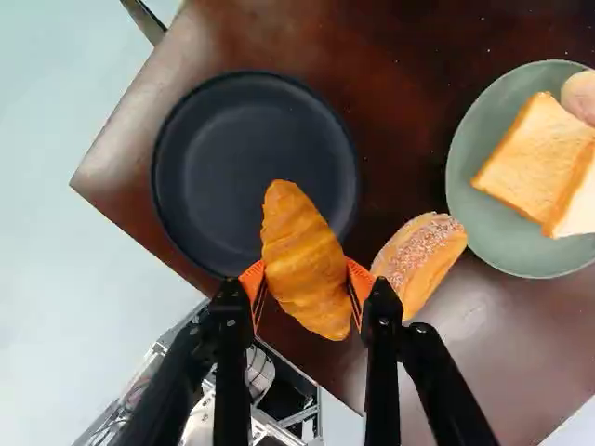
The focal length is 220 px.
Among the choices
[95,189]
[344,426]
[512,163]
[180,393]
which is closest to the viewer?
[180,393]

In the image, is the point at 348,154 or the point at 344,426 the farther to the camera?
the point at 344,426

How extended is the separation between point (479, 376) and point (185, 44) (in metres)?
0.593

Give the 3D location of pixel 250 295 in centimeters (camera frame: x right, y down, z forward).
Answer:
(-3.6, 4.1, 14.6)

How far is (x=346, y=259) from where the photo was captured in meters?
0.181

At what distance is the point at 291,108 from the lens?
0.266 metres

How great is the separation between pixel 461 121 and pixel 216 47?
0.997ft

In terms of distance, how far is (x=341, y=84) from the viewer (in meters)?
0.267

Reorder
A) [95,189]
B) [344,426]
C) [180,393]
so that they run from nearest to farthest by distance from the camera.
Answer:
[180,393] < [95,189] < [344,426]

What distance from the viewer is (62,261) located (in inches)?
44.55

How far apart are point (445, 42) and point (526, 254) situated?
0.278 metres

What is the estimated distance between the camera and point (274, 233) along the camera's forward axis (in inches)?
6.30

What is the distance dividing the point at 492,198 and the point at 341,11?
290mm

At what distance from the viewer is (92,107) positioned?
0.993 metres

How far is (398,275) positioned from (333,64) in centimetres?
25.8

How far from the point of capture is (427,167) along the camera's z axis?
27.7 cm

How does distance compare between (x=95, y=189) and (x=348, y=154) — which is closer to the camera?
(x=348, y=154)

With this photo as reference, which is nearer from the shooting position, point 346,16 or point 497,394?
point 346,16

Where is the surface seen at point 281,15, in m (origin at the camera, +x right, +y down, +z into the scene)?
(-0.029, -0.259, 0.258)

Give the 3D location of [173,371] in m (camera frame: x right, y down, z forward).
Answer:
(-0.060, 0.062, 0.099)

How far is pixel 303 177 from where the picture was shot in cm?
28.0

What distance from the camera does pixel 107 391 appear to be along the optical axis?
48.91 inches

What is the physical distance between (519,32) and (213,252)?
0.462m
